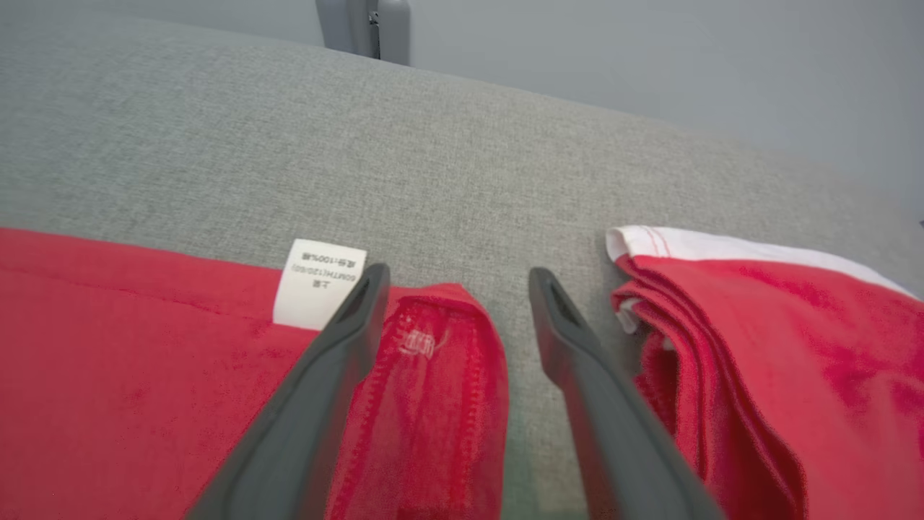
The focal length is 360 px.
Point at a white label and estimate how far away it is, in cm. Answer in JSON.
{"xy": [317, 282], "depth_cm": 12.4}
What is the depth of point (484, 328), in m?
0.124
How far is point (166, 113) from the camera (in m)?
0.163
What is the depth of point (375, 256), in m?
0.142
